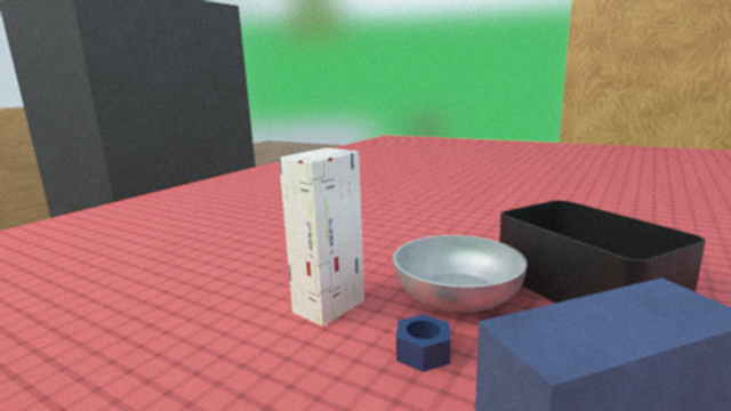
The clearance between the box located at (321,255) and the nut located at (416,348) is 2.1 inches.
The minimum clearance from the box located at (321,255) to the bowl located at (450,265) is 0.9 inches.
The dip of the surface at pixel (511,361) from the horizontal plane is 90°.
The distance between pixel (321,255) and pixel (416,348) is 3.4 inches.
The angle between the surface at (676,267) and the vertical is 0°.
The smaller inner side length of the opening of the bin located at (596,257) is 3.0 inches.
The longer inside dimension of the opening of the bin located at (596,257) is 4.7 inches.
